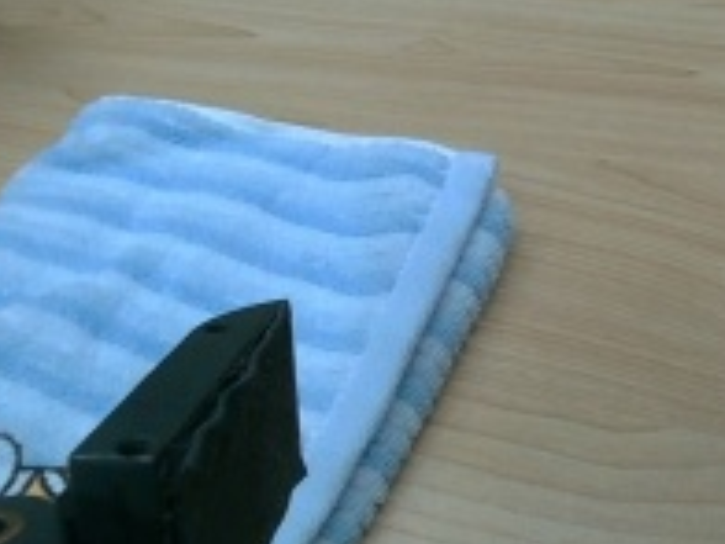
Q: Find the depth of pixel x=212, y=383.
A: Pixel x=212, y=383 sits about 80 mm away.
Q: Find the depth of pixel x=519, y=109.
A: Pixel x=519, y=109 sits about 279 mm away.
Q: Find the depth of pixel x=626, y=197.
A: Pixel x=626, y=197 sits about 239 mm away.
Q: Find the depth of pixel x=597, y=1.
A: Pixel x=597, y=1 sits about 320 mm away.
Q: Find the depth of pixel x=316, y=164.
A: Pixel x=316, y=164 sits about 247 mm away.
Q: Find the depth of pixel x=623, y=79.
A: Pixel x=623, y=79 sits about 281 mm away.
